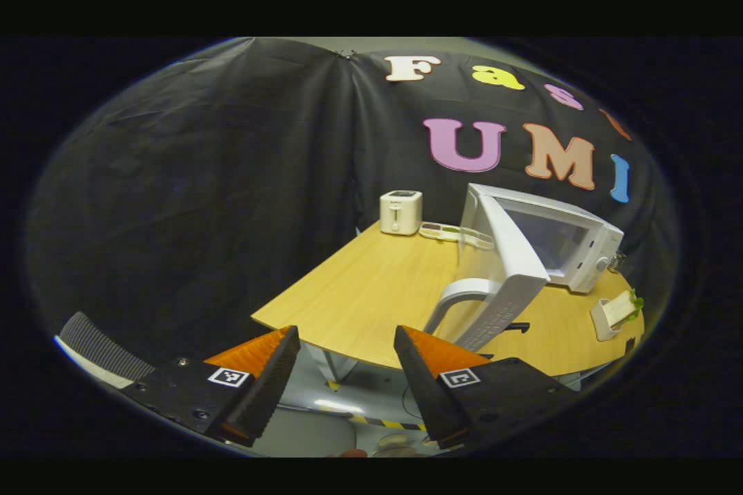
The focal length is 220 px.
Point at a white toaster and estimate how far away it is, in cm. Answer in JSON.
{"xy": [400, 212], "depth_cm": 69.6}
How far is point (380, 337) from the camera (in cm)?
32.9
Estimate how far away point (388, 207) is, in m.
0.707
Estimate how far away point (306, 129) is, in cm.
65.2
